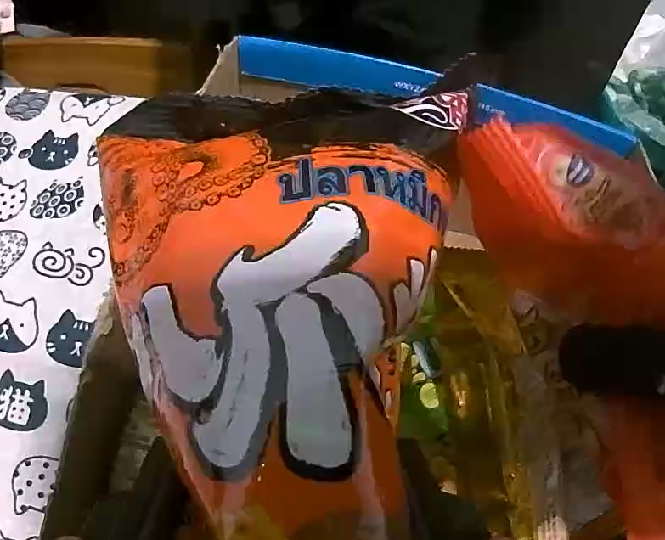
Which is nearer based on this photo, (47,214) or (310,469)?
(310,469)

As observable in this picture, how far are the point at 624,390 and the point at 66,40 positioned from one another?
2.654 feet

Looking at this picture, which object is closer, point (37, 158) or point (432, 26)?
point (37, 158)

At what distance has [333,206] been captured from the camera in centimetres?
8.9

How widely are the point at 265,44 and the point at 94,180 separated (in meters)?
0.155

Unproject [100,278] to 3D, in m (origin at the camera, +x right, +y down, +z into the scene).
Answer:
(-0.137, 0.003, 0.287)

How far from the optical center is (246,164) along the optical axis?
0.099 meters

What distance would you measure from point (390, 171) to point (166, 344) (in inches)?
2.01

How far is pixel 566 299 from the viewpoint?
0.132 m

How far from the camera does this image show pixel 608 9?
1.266 feet

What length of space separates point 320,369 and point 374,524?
27 mm

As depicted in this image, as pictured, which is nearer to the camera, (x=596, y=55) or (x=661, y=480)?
(x=661, y=480)

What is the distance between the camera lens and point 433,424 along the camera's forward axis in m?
0.199

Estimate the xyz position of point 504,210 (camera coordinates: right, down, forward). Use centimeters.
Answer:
(4.3, -1.5, 12.4)

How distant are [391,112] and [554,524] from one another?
162mm

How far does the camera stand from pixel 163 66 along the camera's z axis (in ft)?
2.242

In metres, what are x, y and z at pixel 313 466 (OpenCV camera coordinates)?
(-0.002, 0.030, 0.075)

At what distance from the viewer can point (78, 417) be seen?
0.426ft

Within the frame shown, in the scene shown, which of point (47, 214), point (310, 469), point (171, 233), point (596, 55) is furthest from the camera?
point (596, 55)

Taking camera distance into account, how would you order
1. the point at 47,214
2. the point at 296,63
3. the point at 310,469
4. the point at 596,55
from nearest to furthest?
the point at 310,469 → the point at 296,63 → the point at 47,214 → the point at 596,55

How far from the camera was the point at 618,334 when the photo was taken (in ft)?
0.397

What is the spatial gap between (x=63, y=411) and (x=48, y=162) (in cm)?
17.9

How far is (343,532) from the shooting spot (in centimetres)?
7.3
